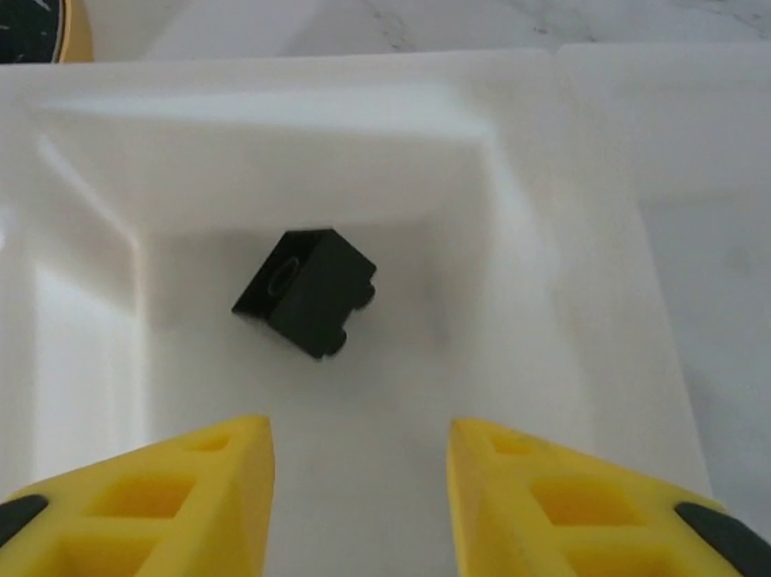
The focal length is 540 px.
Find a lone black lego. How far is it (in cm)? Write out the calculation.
Pixel: (306, 290)
Endpoints: (282, 335), (343, 238)
Apparent size = sqrt((343 - 282)**2 + (335 - 238)**2) = 115 px
Actual size ~ 3.1 cm
Depth = focal length * actual size / apparent size = 540 * 3.1 / 115 = 14.6 cm
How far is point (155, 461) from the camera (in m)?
0.074
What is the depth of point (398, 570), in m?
0.161
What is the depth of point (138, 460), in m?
0.074
